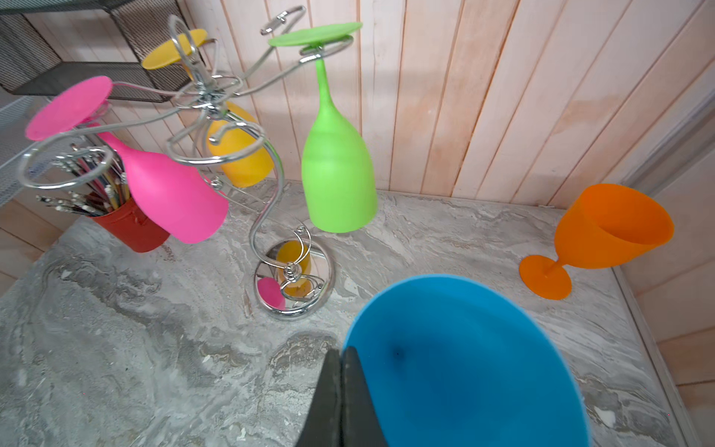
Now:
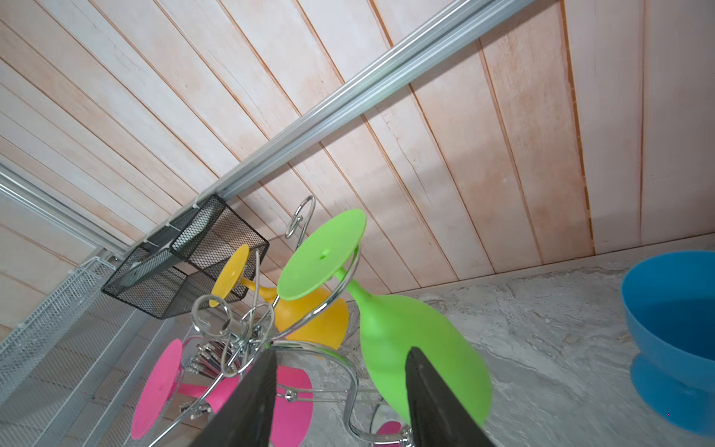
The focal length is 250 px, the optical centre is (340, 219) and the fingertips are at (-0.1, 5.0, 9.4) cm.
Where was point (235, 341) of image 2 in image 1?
[199, 84]
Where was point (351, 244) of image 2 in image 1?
[340, 32]
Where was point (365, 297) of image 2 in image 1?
[328, 100]
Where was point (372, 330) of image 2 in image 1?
[323, 127]
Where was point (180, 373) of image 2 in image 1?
[104, 108]
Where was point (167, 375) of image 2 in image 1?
[83, 104]
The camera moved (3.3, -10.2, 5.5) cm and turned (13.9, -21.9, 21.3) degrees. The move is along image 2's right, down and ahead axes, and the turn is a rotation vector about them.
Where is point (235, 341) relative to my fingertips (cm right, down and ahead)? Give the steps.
In image 1: (199, 84)
Lens distortion: small, but non-square pixels can throw off triangulation
Depth by eye: about 19.4 cm
Right of the camera: about -8.1 cm
Down from the camera: about 8.9 cm
From the fingertips = (right, down, depth) - fingertips = (-8.1, 8.9, 19.4) - (-0.1, 5.0, 9.4) = (-8.0, 3.9, 10.0) cm
Is that point where the fingertips would close? no
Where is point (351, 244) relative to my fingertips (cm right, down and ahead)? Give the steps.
In image 1: (340, 32)
Lens distortion: small, but non-square pixels can throw off triangulation
Depth by eye: about 14.4 cm
Right of the camera = (x - centre x) * depth / focal length = (351 - 340) * 14.4 / 250 = 0.6 cm
Down from the camera = (y - centre y) * depth / focal length = (244 - 219) * 14.4 / 250 = 1.4 cm
From the fingertips = (right, down, depth) - fingertips = (0.6, 1.4, 14.4) - (-0.1, 5.0, 9.4) = (0.7, -3.6, 5.0) cm
Is that point where the fingertips would close? no
